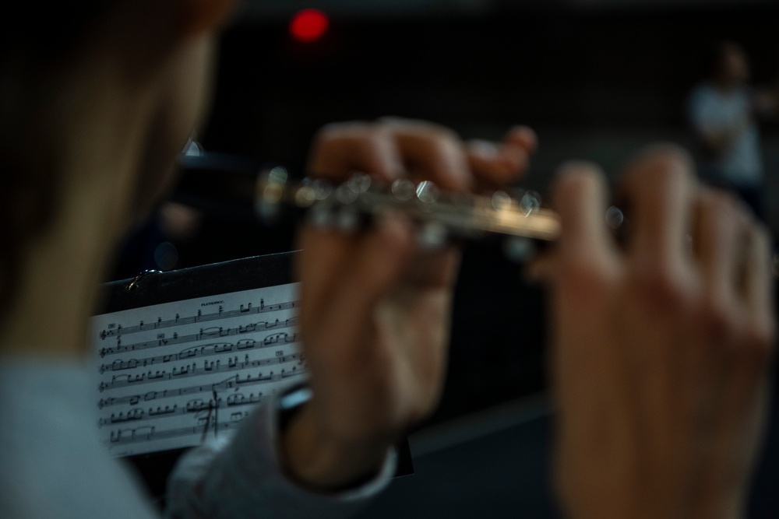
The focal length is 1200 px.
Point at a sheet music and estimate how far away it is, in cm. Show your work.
Pixel: (192, 366)
Opposite edges: (98, 406), (296, 320)
Span in pixels = sqrt((296 - 98)**2 + (406 - 320)**2) = 216 px
Actual span ~ 20.0 cm
Depth = focal length * actual span / span in pixels = 1200 * 20.0 / 216 = 111.1 cm
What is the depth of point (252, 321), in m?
1.098
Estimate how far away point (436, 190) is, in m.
0.926
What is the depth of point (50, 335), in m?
0.808
